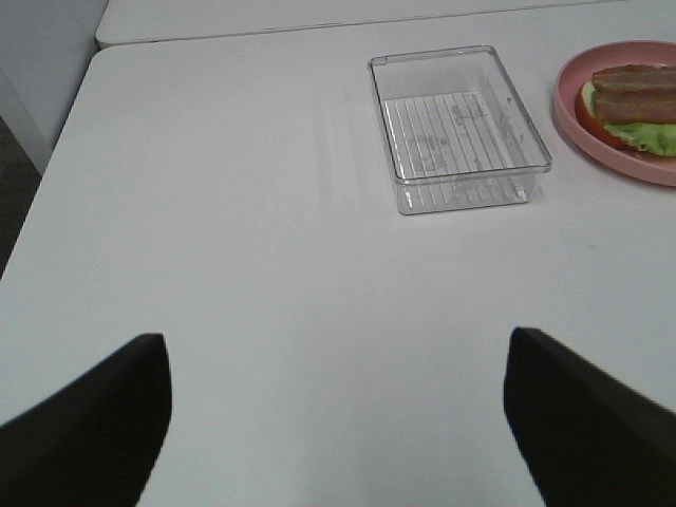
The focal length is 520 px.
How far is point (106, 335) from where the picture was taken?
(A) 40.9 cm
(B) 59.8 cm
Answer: A
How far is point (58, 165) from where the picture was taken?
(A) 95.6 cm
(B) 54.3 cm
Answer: B
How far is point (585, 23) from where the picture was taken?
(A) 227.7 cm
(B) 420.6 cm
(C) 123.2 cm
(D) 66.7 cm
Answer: D
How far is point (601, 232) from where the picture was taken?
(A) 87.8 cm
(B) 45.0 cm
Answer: B
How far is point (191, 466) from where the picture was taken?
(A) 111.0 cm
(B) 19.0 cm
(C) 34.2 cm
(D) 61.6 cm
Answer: C
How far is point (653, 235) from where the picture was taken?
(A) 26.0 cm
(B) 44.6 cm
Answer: B
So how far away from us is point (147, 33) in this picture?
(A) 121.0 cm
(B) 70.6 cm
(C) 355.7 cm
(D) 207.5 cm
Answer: B
